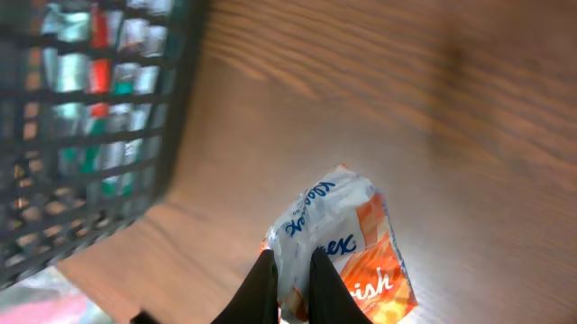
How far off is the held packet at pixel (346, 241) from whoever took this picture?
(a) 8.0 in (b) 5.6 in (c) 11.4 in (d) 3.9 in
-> d
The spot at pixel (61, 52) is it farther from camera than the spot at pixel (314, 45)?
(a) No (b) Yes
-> a
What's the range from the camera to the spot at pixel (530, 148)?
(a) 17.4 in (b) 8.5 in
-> b
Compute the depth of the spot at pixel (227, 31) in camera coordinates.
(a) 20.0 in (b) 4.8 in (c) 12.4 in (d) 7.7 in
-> c
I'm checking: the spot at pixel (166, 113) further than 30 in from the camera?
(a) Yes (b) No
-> b
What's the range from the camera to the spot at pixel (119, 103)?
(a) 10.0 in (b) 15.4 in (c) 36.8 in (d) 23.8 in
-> a
